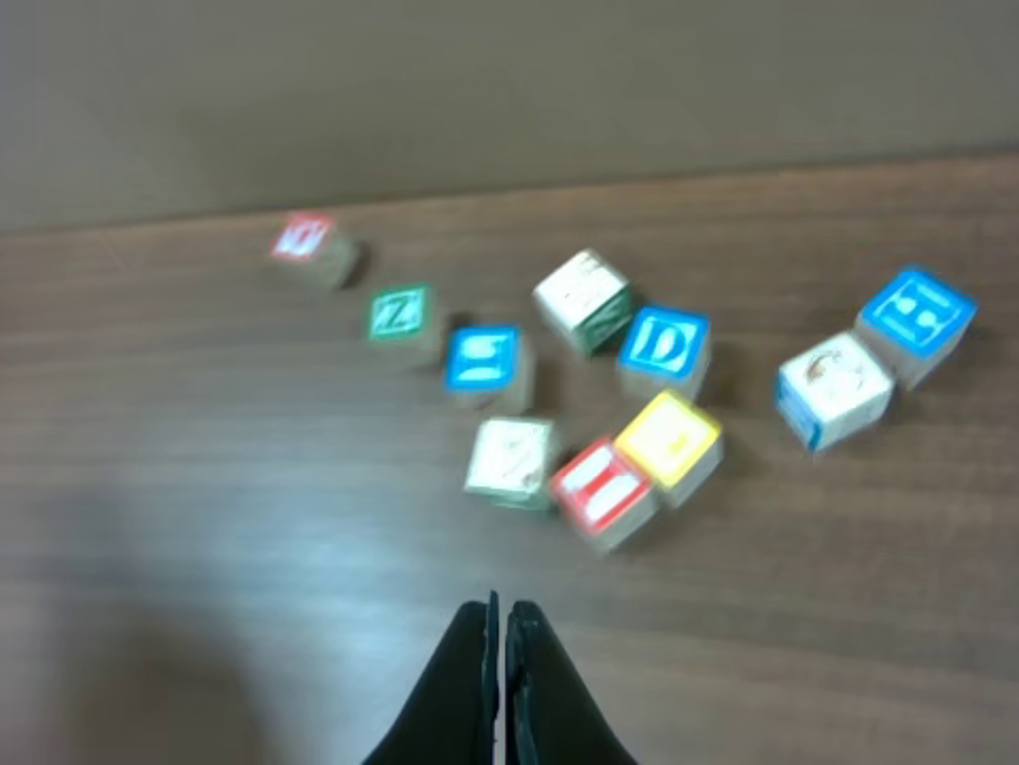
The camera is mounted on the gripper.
Input: how far and which way, in camera directions (left/right, up/down, forward/back), is the yellow block seen at 669,434 from the cube seen at 916,317? (Unit: centimetres) Positive means left and down and forward.
Output: (9.3, 4.5, 0.7)
Input: To bring the blue block seen at 480,368 to the yellow block seen at 669,434, should the robot move it toward the left or the right side of the image?
Output: right
Input: With the gripper camera view in mind, would the blue block seen at 480,368 be wider than 2 cm? (Y/N)
Output: Y
